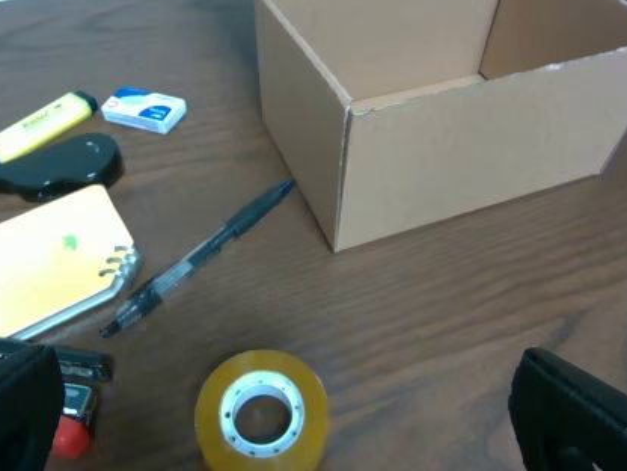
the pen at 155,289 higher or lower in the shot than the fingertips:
higher
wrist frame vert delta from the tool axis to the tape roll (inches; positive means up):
-4
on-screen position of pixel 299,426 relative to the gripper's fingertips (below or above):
below
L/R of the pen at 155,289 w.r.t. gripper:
left
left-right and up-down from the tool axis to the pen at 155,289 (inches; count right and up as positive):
[-3, -3]
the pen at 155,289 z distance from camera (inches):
10
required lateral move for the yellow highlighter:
left
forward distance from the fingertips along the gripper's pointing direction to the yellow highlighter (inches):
9
